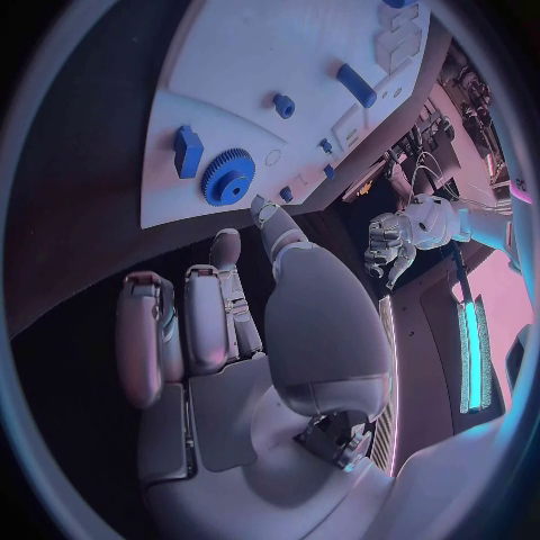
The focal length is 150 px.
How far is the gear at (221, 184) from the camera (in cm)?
13.3
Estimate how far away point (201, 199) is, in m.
0.156
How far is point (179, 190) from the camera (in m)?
0.123
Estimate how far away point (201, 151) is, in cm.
7.9
